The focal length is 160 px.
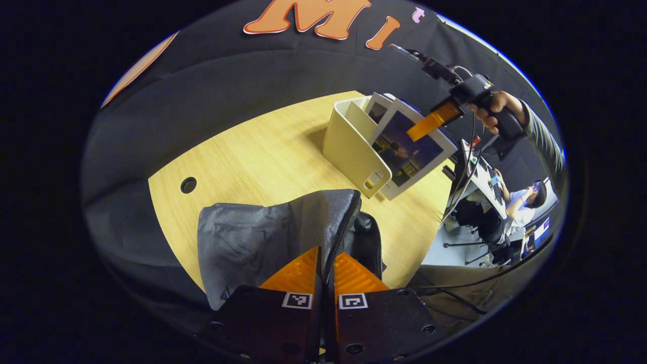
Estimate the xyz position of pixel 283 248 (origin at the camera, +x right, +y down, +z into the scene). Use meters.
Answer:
(-0.081, 0.148, 0.307)

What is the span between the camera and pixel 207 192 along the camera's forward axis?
1.189 feet

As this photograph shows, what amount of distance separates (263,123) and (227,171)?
0.857 ft

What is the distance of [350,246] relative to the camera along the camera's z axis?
33.5 centimetres

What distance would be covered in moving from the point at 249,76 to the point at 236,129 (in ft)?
0.78

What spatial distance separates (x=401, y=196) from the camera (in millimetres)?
486

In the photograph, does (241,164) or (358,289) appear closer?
(358,289)

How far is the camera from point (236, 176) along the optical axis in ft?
1.34

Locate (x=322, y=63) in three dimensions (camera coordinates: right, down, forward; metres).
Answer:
(0.001, -0.532, 0.452)

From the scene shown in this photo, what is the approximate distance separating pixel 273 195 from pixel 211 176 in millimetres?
205

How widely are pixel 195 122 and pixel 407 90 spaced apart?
1.26 metres

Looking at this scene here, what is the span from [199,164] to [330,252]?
50.5 centimetres

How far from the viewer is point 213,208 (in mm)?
313

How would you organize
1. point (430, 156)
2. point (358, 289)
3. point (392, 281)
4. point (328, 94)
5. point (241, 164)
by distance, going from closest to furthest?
1. point (358, 289)
2. point (430, 156)
3. point (392, 281)
4. point (241, 164)
5. point (328, 94)

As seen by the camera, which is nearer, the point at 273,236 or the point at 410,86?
the point at 273,236

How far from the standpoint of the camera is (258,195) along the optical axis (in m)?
0.39

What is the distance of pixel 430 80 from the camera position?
68.6cm

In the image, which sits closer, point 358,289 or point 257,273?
point 358,289

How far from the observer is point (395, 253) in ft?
1.24

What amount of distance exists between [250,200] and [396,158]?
1.187 ft

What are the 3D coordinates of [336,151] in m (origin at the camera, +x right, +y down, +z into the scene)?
(0.041, -0.109, 0.445)

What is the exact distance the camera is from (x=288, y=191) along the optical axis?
412 mm

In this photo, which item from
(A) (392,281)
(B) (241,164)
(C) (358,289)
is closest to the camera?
(C) (358,289)
